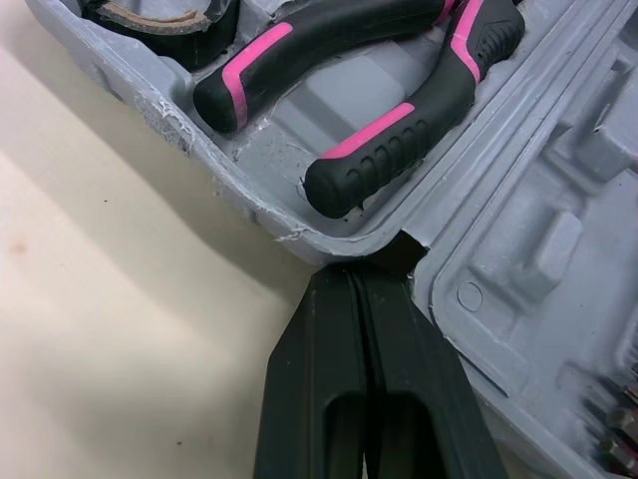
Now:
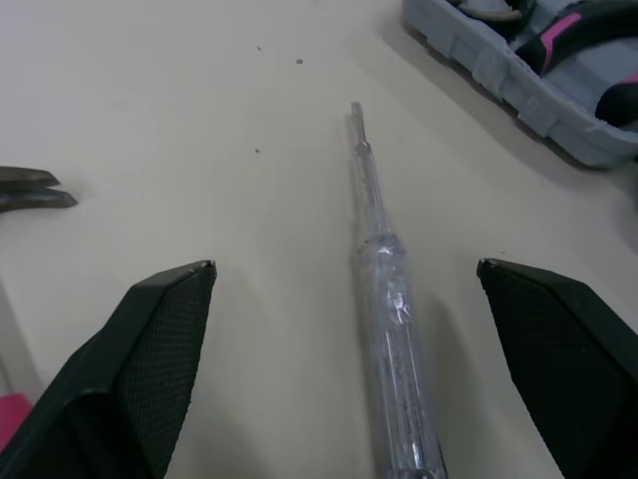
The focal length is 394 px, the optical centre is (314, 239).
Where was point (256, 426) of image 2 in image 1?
out of view
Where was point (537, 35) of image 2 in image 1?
[223, 64]
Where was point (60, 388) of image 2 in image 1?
on the gripper
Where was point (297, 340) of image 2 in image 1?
out of view
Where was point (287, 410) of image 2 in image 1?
out of view
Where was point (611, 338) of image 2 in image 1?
on the gripper
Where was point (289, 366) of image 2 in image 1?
out of view
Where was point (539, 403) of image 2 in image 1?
on the gripper
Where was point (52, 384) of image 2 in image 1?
on the gripper
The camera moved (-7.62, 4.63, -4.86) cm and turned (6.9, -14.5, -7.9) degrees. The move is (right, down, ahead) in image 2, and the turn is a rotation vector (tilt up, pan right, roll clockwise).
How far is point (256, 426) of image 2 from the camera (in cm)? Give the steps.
Same point in image 1: out of view, so can't triangulate
Depth by eye ≈ 10.2 cm
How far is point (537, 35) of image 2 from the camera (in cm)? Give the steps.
Same point in image 1: (223, 64)
Lens distortion: small
Corrected for the turn = (223, 64) rotated by (-6.9, 14.5, 7.9) degrees = (346, 117)
Shift in x = 346 - 537 = -191 px
Pixels from centre = 346 - 314 = 32 px
Depth = (focal length * move right - pixels from centre * move ahead) / shift = (394 * (-7.62) - 32 * (-4.86)) / (-191) = (-3002.28 - (-155.52)) / (-191) = -2846.76 / (-191) = 14.9 cm
